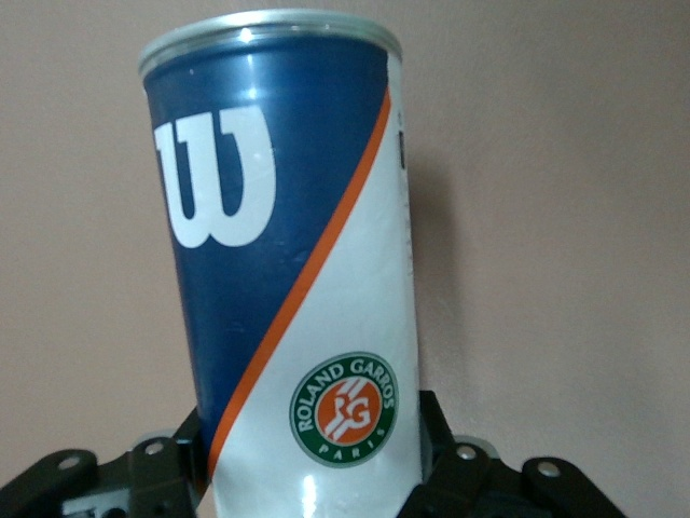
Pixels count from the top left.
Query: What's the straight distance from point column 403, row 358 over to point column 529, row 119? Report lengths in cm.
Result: 14.7 cm
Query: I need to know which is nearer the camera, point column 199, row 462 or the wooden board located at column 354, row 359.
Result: No wooden board in this image
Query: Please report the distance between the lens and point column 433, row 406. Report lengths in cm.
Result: 14.0 cm
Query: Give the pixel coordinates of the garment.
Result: No garment in this image
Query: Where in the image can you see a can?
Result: column 286, row 260
